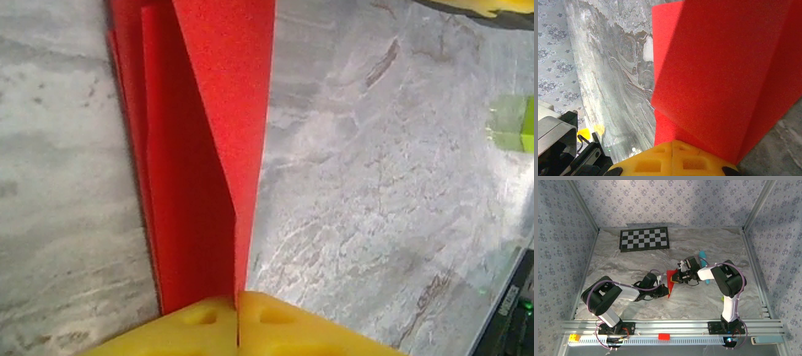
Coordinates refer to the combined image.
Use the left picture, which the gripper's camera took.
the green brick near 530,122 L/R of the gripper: right
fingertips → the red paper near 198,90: 5 centimetres
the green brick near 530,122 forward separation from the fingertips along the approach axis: 24 centimetres
